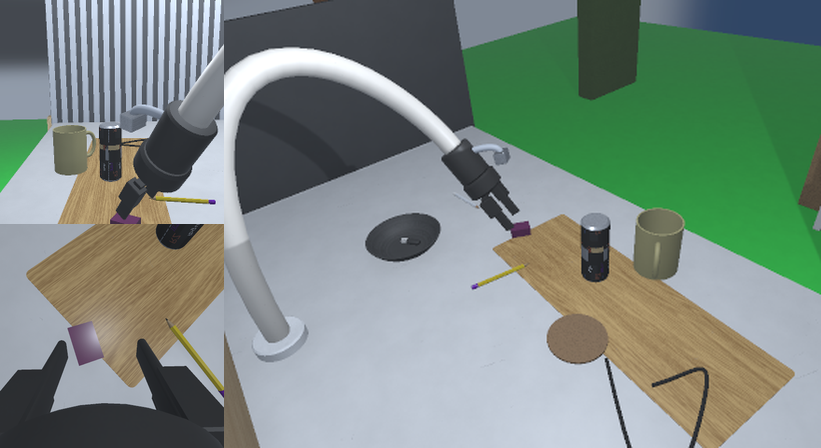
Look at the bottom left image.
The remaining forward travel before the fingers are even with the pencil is 4 cm.
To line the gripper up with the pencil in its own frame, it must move 4 cm down.
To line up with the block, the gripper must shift left.
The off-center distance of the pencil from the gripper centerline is 13 cm to the right.
